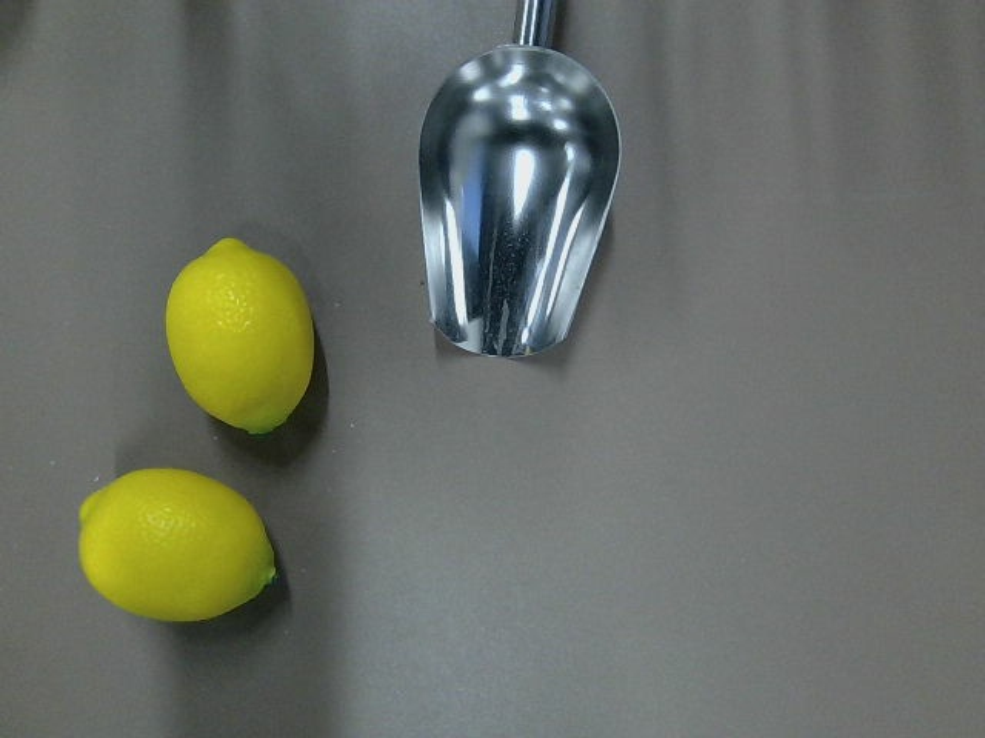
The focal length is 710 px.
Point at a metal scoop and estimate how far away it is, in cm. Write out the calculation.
Pixel: (520, 129)
Edges: (420, 178), (614, 178)
Apparent size = 614 − 420 = 194 px
Physical size ≈ 9.5 cm
Depth = focal length × physical size ÷ apparent size = 710 × 9.5 ÷ 194 = 34.8 cm
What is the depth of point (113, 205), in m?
0.377
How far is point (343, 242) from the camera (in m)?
0.380
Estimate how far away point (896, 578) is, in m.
0.389
